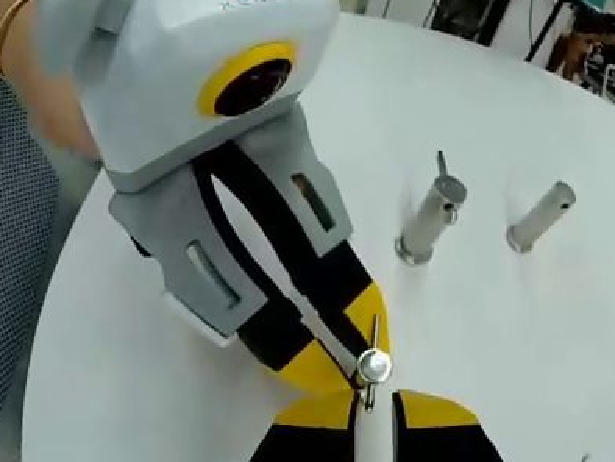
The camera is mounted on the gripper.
Q1. Tell me the distance from the camera to the spot at [439, 261]. [inches]
A1. 8.2 in

Q2. Roughly how far is the spot at [155, 370] from the spot at [543, 141] in the actual scene? [inches]
A2. 16.6 in

Q3. Of the spot at [333, 383] and the spot at [492, 24], which lies nearer to the camera?
A3. the spot at [333, 383]

